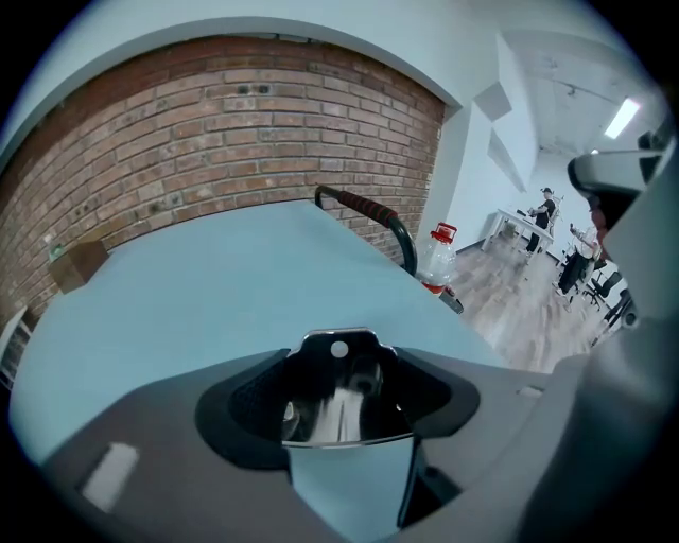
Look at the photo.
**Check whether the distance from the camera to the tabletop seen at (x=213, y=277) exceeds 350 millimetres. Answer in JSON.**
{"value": false}

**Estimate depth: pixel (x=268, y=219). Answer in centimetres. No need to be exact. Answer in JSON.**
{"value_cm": 46}

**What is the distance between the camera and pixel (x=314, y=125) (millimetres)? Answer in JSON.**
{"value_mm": 489}

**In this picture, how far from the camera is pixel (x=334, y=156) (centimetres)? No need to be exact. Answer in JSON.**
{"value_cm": 60}

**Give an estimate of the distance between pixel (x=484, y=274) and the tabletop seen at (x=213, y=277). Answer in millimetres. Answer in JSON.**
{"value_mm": 2480}

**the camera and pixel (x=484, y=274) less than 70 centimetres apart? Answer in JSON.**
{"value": false}

